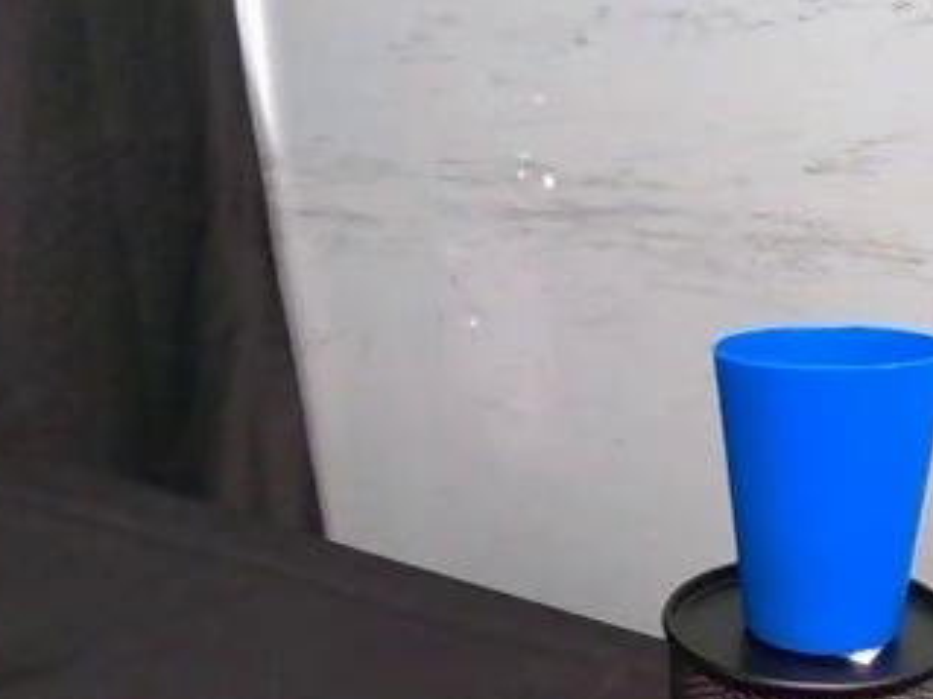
Looking at the picture, what's the actual width of the blue cup, in mm? A rough figure will do. -> Close to 50 millimeters.
Whats the length of the blue cup
Use mm. A rough figure will do. -> About 94 millimeters.
